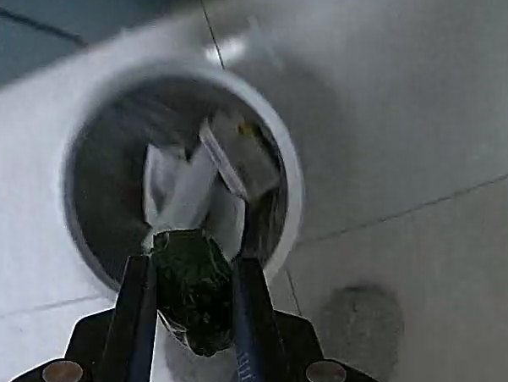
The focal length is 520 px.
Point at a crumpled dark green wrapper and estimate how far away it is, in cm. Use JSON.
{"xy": [193, 285], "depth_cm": 12.4}
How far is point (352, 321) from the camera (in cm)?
66.9
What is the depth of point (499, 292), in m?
0.629
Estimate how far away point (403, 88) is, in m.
0.668
